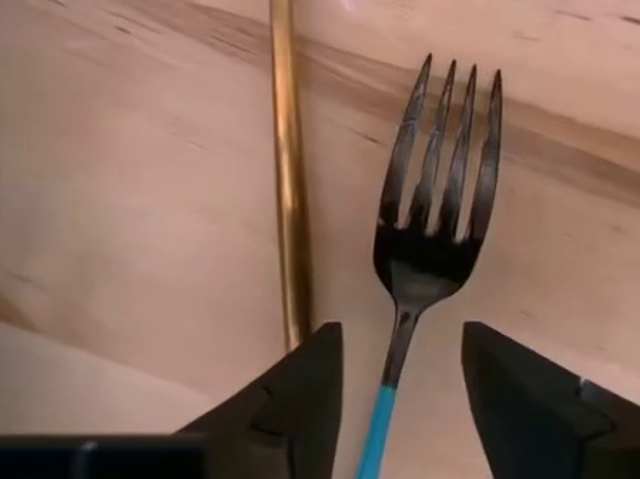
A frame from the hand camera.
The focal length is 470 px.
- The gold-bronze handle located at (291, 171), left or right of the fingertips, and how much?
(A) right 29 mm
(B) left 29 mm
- B
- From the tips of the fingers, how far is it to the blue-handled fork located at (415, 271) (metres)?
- 0.016 m.
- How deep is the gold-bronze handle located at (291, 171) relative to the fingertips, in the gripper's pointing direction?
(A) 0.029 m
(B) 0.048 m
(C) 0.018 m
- C
